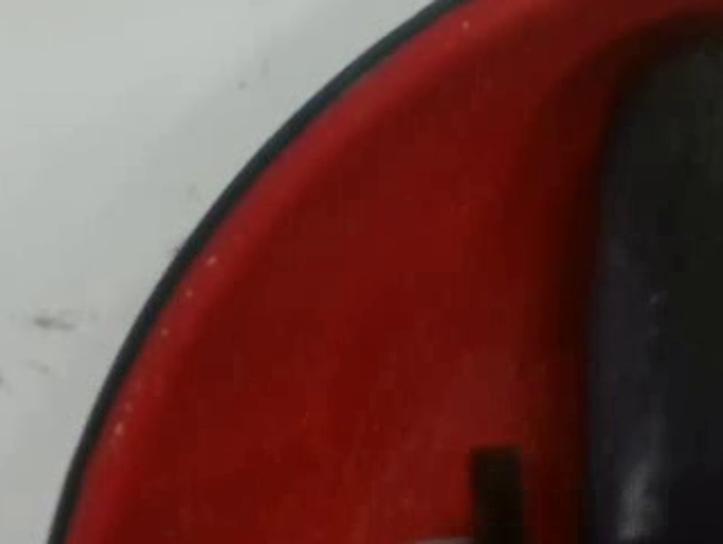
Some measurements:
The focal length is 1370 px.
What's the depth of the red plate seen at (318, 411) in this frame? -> Roughly 21.7 cm from the viewpoint.
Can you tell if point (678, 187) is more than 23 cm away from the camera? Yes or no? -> no
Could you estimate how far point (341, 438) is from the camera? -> The depth is 21.8 cm.
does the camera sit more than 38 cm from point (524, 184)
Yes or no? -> no
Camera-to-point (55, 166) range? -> About 22.7 cm.
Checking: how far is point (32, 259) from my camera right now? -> Depth: 22.7 cm.
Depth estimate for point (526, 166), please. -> The depth is 20.6 cm.
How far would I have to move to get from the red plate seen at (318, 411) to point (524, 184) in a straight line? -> 4.9 cm
